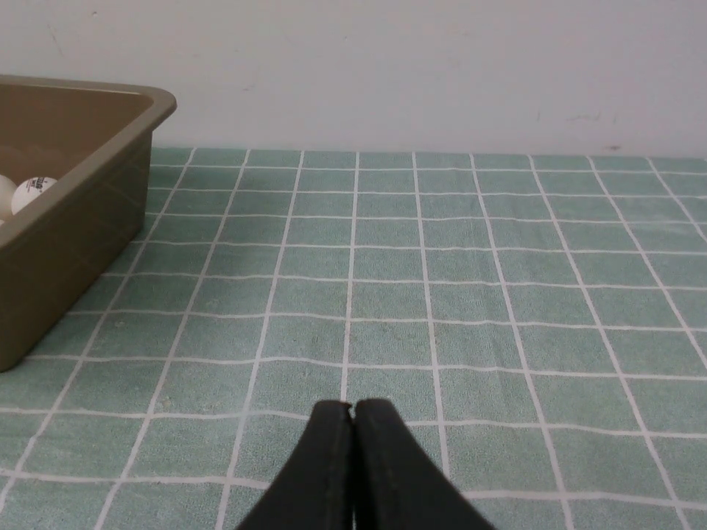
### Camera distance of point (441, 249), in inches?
Close to 18.1 in.

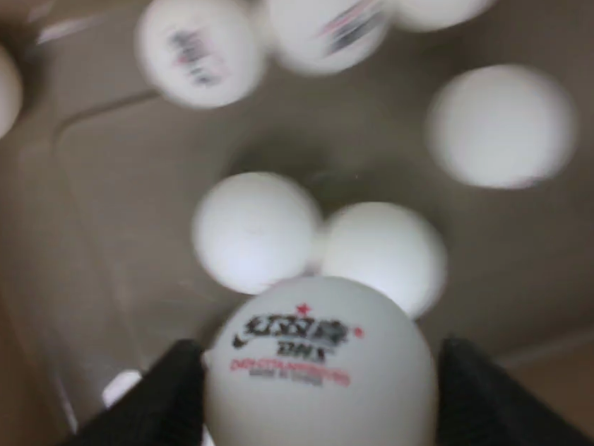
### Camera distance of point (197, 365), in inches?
Close to 4.2 in.

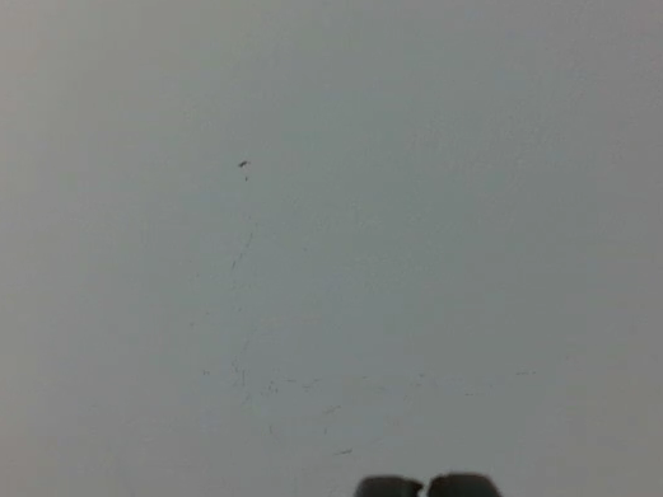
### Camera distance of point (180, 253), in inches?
Close to 22.9 in.

